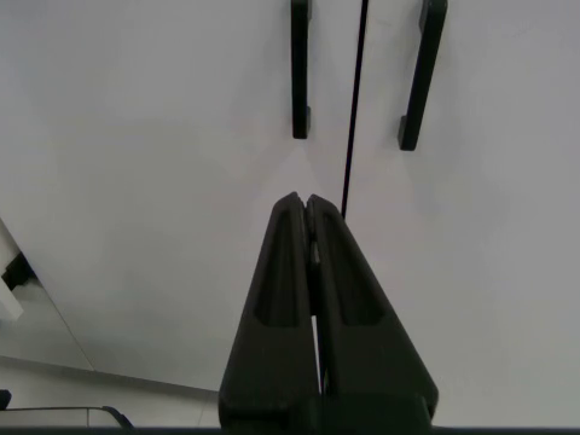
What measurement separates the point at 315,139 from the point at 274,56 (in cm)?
6.8

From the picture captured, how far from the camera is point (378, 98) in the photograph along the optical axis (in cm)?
27.0

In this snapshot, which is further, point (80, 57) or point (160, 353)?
point (160, 353)

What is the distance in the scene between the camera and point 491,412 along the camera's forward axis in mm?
513

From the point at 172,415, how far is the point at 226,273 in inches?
15.32

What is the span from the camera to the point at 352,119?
0.290 metres

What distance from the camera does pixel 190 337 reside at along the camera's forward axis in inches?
20.53

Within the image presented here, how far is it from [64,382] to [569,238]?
2.634 ft

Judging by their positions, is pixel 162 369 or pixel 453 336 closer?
pixel 453 336

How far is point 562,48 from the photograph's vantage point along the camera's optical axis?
236 mm

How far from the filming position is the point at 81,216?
40.0 cm

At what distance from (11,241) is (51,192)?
0.452 ft

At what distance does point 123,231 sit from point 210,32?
0.764 feet

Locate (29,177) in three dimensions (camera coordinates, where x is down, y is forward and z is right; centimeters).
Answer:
(-3.9, 37.4, -25.4)

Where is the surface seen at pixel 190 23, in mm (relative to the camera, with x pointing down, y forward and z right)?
(-131, 263, -67)

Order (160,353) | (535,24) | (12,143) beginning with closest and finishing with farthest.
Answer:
1. (535,24)
2. (12,143)
3. (160,353)

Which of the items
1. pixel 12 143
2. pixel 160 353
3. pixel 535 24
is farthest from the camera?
pixel 160 353

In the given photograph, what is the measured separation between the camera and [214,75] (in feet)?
0.940

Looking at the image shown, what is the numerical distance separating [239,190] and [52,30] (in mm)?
185

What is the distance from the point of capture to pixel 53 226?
417 millimetres

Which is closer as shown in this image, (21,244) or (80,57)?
(80,57)

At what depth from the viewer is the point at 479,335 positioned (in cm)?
41.4

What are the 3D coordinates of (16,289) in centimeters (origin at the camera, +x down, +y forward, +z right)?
(9.7, 51.3, -36.7)
